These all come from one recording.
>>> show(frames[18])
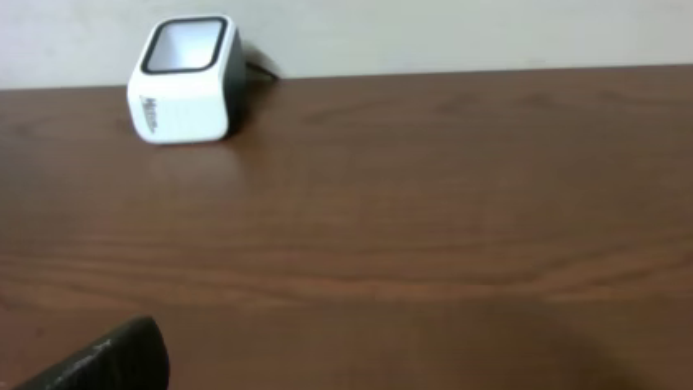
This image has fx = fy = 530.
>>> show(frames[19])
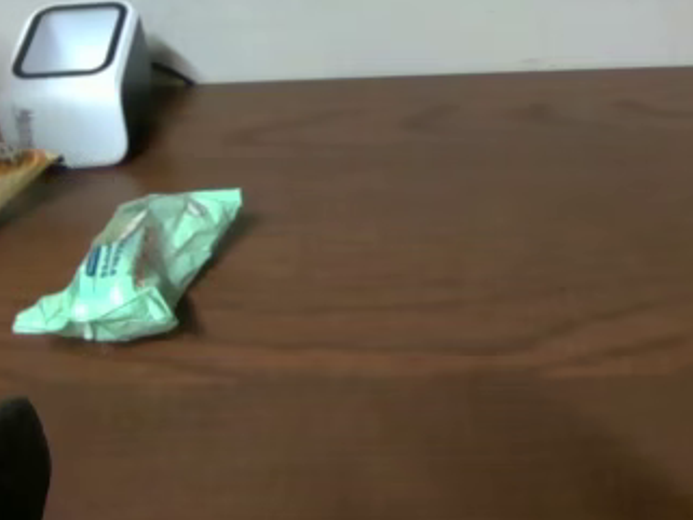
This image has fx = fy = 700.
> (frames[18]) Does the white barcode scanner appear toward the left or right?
left
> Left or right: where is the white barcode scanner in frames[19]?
left
